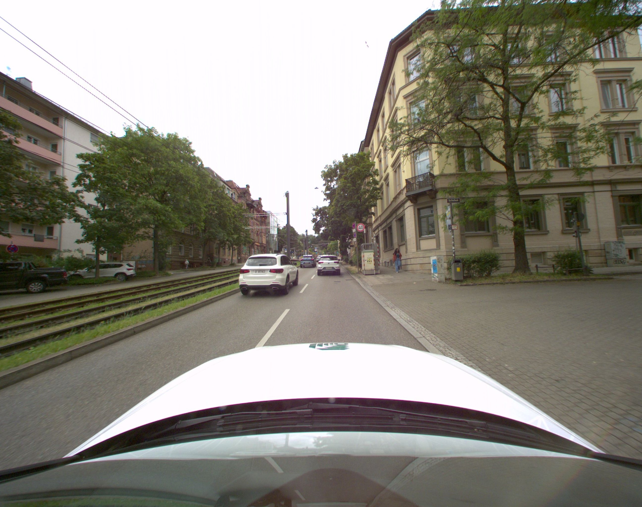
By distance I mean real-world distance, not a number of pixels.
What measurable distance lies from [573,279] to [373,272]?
30.0ft

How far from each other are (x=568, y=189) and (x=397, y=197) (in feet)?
32.1

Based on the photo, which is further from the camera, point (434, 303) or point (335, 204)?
point (335, 204)

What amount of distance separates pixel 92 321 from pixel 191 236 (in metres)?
39.8

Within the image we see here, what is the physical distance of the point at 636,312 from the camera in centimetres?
478

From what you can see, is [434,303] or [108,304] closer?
[434,303]

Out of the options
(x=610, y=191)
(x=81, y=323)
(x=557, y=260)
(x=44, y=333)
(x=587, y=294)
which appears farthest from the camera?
(x=610, y=191)

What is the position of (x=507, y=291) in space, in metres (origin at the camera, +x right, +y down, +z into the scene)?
(5.98, 1.28, 7.89)

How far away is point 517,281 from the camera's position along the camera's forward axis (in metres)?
9.52

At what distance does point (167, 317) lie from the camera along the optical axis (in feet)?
19.2

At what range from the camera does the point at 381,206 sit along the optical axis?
24022 mm

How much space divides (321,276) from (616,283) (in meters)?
14.2

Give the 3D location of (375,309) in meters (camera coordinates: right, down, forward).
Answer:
(1.41, 1.59, 6.74)

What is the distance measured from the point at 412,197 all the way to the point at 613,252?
11248 millimetres

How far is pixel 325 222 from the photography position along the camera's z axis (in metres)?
40.2

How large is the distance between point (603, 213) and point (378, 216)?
15.6 metres

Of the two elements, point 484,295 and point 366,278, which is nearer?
point 484,295

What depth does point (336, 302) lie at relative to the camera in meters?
7.78

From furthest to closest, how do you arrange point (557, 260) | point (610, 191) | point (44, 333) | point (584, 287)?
point (610, 191) → point (557, 260) → point (584, 287) → point (44, 333)

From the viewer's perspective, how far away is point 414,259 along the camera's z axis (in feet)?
50.0

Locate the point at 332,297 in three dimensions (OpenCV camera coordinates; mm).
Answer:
(250, 1654, 8768)

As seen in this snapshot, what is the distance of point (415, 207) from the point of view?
15.4 metres

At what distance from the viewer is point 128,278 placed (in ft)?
66.3
